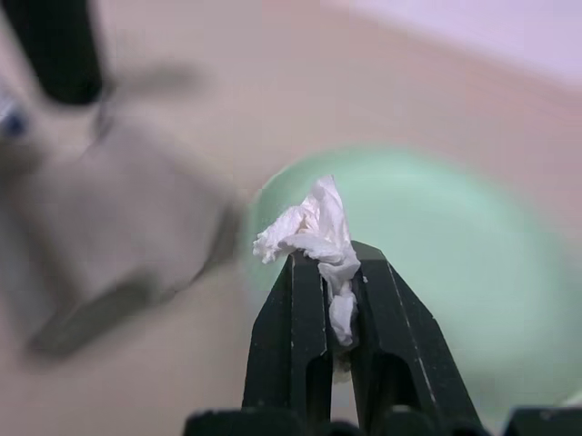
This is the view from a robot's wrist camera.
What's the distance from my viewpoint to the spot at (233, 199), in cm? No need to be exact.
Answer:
23 centimeters
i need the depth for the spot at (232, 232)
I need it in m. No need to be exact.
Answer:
0.22 meters
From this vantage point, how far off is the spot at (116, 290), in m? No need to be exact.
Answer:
0.18 meters
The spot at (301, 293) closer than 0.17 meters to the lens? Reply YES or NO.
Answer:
YES
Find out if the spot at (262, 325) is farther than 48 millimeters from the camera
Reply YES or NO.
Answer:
YES
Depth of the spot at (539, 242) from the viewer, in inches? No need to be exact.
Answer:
9 inches
